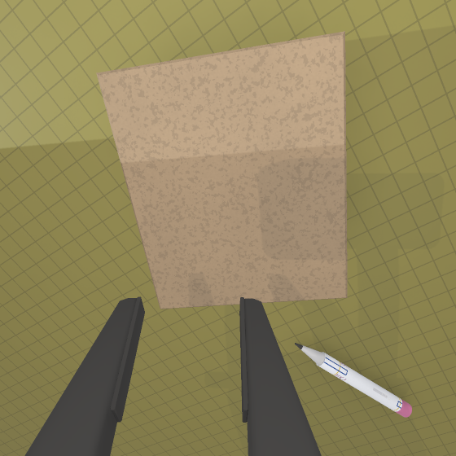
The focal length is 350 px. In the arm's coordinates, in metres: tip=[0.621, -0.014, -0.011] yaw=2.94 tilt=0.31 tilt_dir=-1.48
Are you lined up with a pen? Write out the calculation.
Pen: pixel (357, 381)
Spot straight below the gripper: (214, 230)
Offset right in the image ≈ 0.091 m
Offset up in the image ≈ -0.139 m
Image right, in the arm's axes = (cos(yaw), sin(yaw)) = (cos(2.94), sin(2.94)) = (-0.980, 0.200)
Image up, in the arm's axes = (-sin(yaw), cos(yaw)) = (-0.200, -0.980)
Move = offset right × image right + offset up × image up = 0.091 × (-0.980, 0.200) + (-0.139) × (-0.200, -0.980) = (-0.061, 0.154) m
New position = tip + move = (0.621, -0.014) + (-0.061, 0.154) = (0.560, 0.140) m
Distance to move = √((-0.061)² + 0.154²) = 0.166 m
Lined up (within 0.02 m)? 0.166 ≥ 0.02, so no
